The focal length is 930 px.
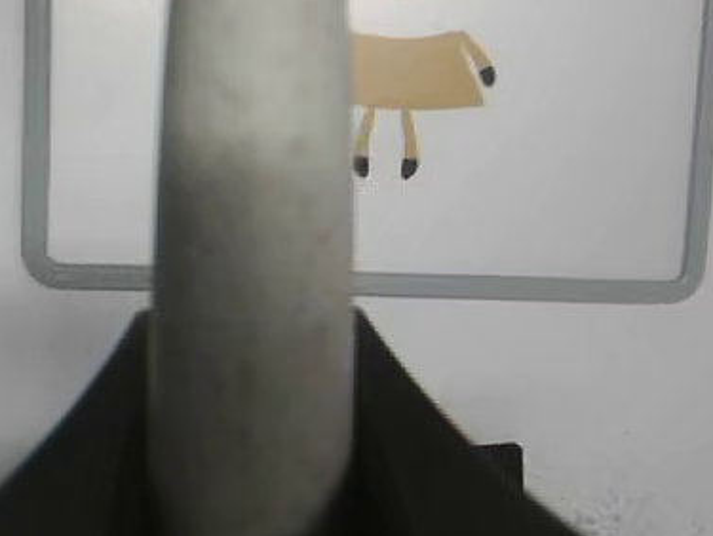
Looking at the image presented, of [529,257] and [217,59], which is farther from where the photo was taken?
[529,257]

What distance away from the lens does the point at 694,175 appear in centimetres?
32.7

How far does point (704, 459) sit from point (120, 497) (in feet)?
1.009

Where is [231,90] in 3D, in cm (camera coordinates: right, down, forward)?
(-1.1, -1.6, 8.3)

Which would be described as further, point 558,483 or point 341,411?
point 558,483

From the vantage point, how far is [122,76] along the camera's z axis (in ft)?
0.941

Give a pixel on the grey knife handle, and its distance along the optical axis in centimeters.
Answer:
(248, 208), 8.3 centimeters

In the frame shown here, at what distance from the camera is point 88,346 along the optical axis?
30.3 cm

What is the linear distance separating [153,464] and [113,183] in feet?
0.708

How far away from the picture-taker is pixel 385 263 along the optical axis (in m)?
0.314

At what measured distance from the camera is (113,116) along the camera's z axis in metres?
0.289

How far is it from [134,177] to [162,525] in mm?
217

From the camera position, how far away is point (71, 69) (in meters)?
0.284

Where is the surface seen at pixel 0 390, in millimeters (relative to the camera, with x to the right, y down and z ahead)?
(-116, 40, 300)

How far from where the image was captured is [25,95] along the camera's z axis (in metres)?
0.283

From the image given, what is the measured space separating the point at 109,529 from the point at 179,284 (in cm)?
2.3

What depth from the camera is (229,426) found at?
85mm

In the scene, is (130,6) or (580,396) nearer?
(130,6)
